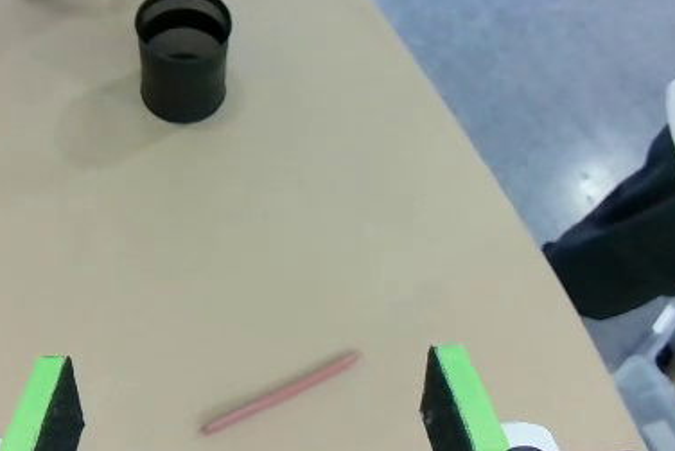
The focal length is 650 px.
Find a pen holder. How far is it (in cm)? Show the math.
Location: (182, 22)
Endpoints: (140, 55), (225, 55)
Span in pixels = 225 - 140 = 85 px
Physical span ~ 7.1 cm
Distance = focal length * physical span / span in pixels = 650 * 7.1 / 85 = 54.3 cm
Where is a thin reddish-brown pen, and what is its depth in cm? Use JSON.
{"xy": [338, 363], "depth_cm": 51.1}
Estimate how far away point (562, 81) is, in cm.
187.5
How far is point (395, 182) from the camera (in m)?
0.596
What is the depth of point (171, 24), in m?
0.566
